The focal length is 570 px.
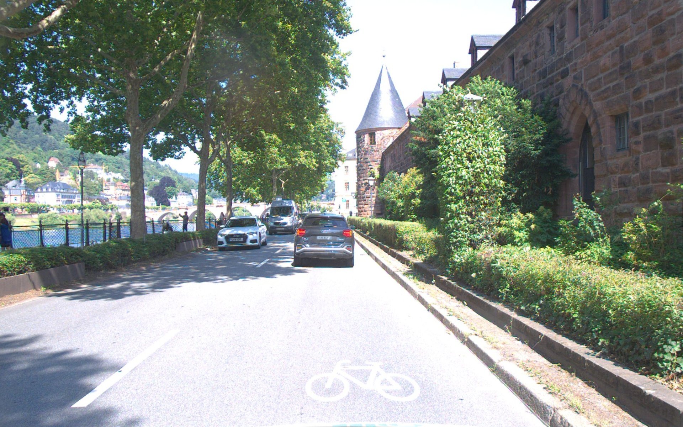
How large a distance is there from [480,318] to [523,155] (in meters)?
13.1

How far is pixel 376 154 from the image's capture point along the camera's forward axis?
73890 millimetres

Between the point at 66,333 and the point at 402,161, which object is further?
the point at 402,161

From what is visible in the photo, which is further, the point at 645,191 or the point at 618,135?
the point at 618,135

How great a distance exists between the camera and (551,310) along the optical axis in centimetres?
614

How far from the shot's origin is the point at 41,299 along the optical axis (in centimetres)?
1118

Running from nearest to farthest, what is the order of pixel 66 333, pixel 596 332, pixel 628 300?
pixel 628 300 → pixel 596 332 → pixel 66 333

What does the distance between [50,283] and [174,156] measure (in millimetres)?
41620

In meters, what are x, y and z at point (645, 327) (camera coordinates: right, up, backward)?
(2.33, -0.87, -4.48)

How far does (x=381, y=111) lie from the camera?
246 feet

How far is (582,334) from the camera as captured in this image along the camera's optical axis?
5382mm

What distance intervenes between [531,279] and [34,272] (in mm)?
10098

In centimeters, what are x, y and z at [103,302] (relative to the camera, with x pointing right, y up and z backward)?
(-438, -159, -1032)

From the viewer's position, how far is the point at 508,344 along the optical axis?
20.0 feet

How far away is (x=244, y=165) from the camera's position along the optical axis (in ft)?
244

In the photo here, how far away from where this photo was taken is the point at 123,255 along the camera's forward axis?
17.2 metres

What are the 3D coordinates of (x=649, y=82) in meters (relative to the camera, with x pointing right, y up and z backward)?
(7.99, 3.20, -15.16)

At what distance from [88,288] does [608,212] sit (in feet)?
47.3

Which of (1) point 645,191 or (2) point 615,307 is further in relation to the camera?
(1) point 645,191

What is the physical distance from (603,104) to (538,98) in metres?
5.26

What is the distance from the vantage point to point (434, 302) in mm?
9034

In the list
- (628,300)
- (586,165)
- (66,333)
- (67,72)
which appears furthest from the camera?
(67,72)

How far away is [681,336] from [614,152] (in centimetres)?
1426
